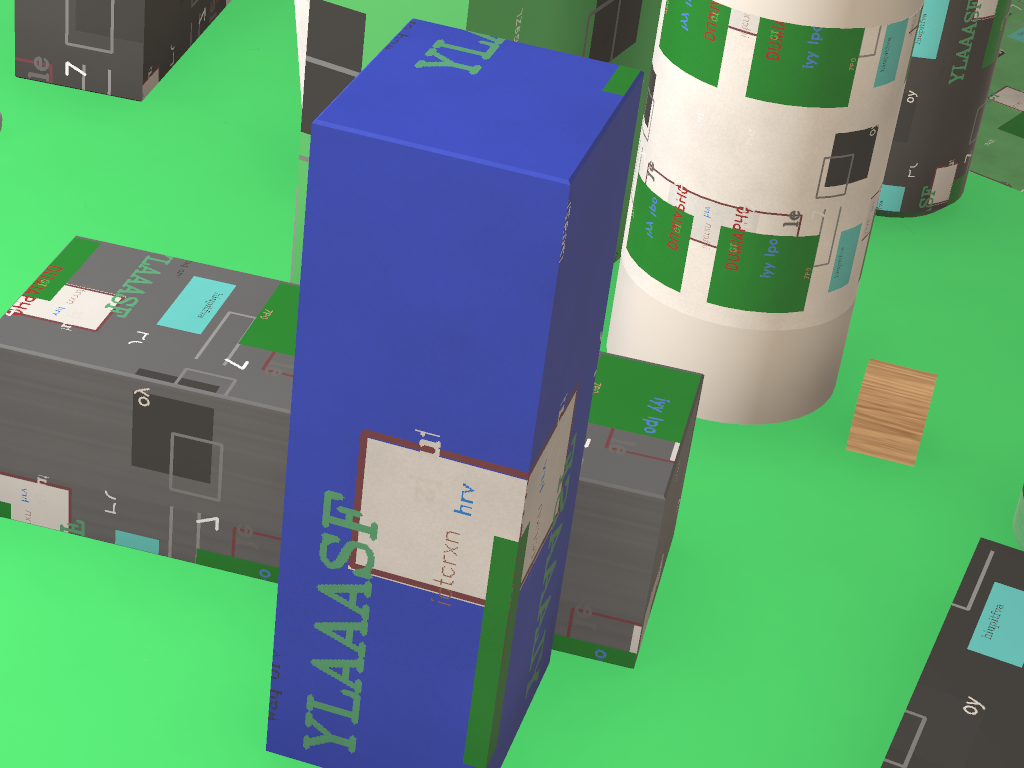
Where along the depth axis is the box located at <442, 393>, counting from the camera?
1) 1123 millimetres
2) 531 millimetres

2

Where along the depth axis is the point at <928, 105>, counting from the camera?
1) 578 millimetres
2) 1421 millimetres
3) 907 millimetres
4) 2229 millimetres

3

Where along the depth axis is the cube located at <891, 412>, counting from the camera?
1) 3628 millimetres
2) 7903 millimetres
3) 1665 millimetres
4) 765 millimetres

4

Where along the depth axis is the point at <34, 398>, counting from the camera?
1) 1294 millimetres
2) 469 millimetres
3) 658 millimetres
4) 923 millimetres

3

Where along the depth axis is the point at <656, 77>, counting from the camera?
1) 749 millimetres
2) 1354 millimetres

1

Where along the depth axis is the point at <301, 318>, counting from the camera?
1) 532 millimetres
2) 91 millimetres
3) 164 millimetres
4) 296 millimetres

1

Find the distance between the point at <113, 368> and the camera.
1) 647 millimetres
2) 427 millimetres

1

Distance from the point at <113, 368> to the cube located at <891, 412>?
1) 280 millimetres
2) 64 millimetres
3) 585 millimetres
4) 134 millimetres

1

